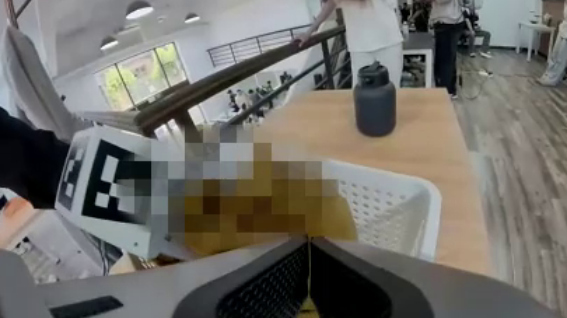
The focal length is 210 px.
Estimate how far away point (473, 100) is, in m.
2.219
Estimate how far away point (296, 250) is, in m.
0.090
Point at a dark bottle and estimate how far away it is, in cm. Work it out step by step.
Location: (374, 101)
Endpoints: (374, 62), (374, 136)
Size in pixels = 136 - 62 = 74 px
Physical size ≈ 22.8 cm
Distance from the camera = focal length * physical size / size in pixels = 210 * 22.8 / 74 = 64.7 cm
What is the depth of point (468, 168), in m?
0.462
